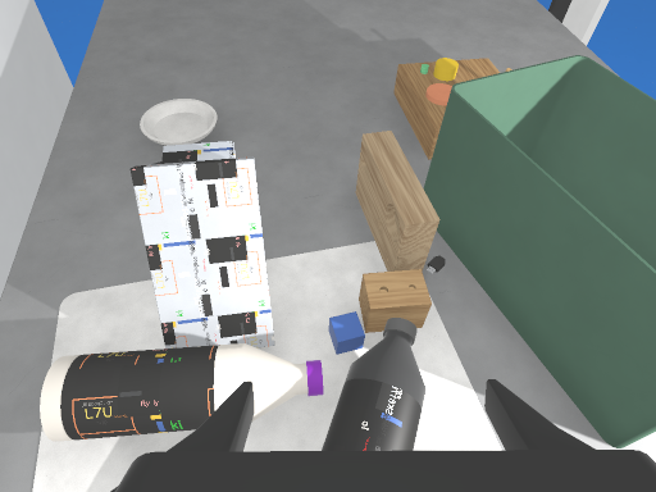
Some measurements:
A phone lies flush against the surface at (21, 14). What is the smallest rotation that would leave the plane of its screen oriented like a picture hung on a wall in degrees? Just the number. 0
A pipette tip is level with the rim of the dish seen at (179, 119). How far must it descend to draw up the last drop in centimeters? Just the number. 1.4
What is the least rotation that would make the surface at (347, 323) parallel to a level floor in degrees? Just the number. 0
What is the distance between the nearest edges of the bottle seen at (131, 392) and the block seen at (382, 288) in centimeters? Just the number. 6.7
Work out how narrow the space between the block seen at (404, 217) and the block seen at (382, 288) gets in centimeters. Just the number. 2.0
